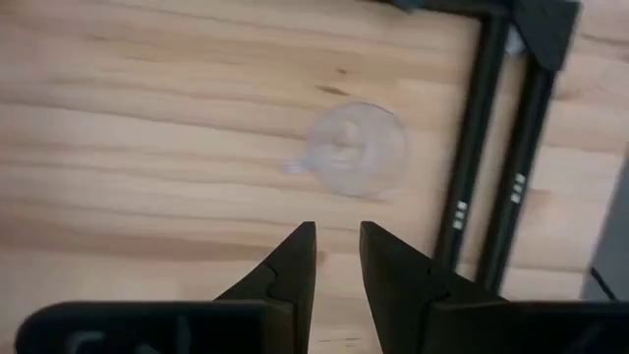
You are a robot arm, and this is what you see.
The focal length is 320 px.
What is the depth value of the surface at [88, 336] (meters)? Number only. 0.035
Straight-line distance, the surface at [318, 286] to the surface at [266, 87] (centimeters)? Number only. 21.5
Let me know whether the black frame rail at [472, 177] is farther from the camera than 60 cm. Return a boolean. False
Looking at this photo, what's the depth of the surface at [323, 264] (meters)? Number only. 0.340
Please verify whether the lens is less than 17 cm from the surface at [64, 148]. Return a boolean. False
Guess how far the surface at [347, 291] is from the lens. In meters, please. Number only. 0.347
